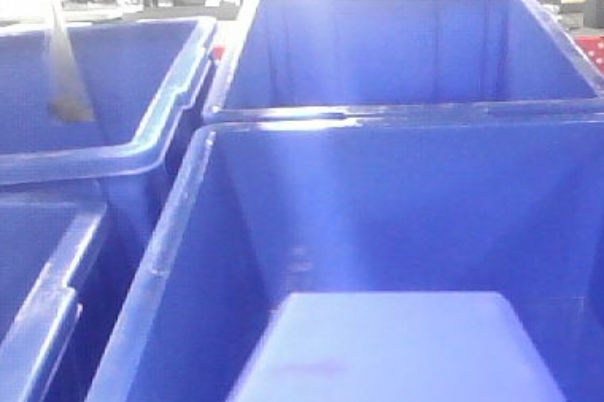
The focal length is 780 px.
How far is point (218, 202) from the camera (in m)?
0.576
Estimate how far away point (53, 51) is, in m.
0.753
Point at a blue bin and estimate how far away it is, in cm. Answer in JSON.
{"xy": [388, 46], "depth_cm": 103.7}
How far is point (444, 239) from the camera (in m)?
0.667
